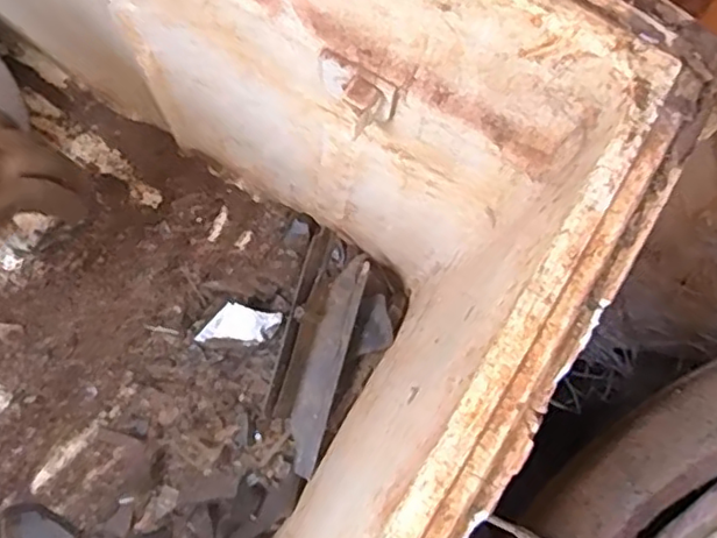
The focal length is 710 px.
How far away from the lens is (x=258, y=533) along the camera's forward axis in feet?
1.763

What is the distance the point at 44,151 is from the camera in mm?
506

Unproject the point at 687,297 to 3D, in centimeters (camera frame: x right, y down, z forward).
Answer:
(22.7, 2.0, 49.8)

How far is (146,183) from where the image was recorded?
621mm

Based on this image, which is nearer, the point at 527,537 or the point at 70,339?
the point at 527,537

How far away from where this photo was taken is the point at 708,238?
1.598 ft

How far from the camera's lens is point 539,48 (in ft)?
0.879

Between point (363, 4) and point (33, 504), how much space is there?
0.479m

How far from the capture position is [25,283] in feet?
1.956

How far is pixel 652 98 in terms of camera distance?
251 mm

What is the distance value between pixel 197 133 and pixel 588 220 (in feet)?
1.297

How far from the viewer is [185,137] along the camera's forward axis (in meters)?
0.589

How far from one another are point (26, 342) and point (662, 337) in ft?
1.632

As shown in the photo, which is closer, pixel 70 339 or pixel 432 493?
pixel 432 493

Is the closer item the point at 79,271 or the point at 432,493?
the point at 432,493

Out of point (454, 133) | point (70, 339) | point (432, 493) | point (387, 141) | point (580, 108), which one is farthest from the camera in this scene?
point (70, 339)

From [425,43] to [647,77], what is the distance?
91mm

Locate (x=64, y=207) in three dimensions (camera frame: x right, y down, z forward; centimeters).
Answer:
(-21.8, -4.5, 51.4)

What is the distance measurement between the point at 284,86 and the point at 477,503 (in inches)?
9.75

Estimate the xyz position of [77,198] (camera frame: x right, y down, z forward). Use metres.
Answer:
(-0.212, -0.053, 0.523)

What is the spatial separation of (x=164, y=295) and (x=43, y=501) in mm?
192

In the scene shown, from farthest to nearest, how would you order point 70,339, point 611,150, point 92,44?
point 70,339 → point 92,44 → point 611,150

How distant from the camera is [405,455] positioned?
258 millimetres
